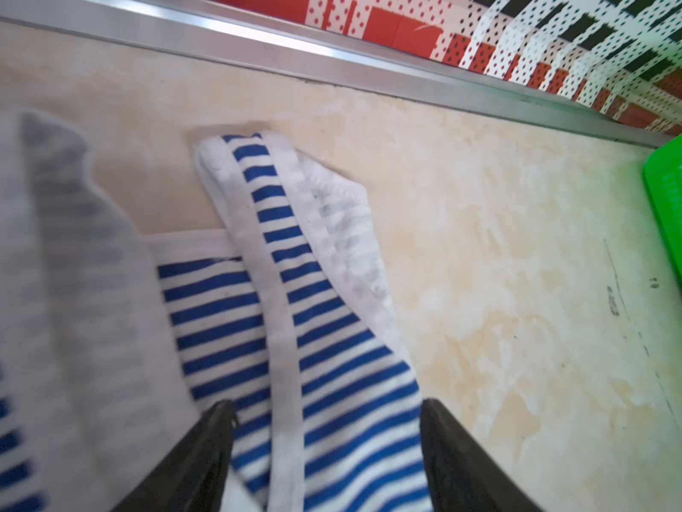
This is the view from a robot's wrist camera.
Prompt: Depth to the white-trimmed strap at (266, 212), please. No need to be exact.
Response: Depth: 14 centimetres.

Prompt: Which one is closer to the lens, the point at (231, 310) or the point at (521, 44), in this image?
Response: The closer one is the point at (231, 310).

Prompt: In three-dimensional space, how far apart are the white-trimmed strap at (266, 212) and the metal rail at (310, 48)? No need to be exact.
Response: Approximately 13 centimetres.

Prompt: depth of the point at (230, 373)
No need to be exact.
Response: Around 12 centimetres.

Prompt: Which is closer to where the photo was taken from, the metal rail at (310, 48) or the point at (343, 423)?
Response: The point at (343, 423), I think.

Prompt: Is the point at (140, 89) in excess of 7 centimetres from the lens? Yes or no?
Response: yes

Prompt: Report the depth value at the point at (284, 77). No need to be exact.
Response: It's about 16 centimetres away.

